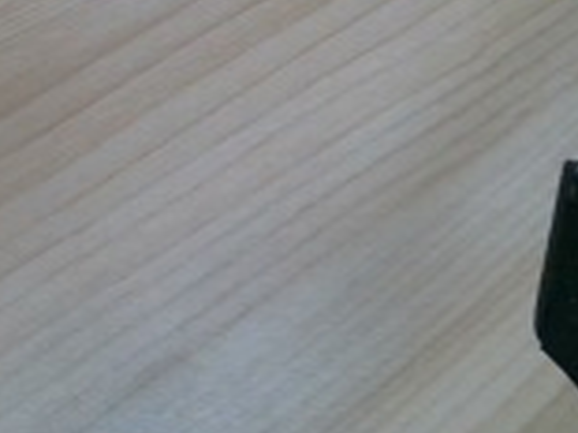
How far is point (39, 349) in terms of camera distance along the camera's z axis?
0.162 metres

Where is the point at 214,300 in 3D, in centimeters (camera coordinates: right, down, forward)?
(-1.6, 1.7, 17.3)

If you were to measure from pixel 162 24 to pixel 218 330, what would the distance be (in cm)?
8.4

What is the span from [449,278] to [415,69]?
5.6cm

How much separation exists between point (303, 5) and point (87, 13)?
5.7 centimetres

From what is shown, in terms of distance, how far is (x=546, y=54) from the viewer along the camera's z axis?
0.217 m

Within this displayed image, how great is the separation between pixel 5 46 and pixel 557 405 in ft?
0.481

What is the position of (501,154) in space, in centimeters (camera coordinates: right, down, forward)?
(4.7, -1.5, 20.0)

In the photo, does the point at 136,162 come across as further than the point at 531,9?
No

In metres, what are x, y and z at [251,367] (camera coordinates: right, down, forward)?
(-0.008, 0.030, 0.167)

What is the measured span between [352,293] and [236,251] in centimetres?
2.5

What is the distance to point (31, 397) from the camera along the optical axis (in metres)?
0.157

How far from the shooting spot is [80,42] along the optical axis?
200 mm

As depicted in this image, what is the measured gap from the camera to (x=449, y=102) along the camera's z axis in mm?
206

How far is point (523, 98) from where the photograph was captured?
8.23 inches

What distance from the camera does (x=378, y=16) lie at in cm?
21.7

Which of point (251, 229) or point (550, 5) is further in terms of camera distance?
point (550, 5)

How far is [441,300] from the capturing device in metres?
0.181

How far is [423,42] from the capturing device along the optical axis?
21.4cm
